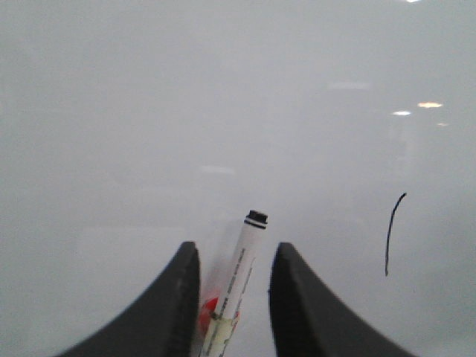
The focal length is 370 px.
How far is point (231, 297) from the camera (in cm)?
23.3
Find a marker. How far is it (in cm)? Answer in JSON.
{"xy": [225, 315], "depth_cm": 23.2}
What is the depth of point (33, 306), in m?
0.204
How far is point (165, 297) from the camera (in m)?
0.080
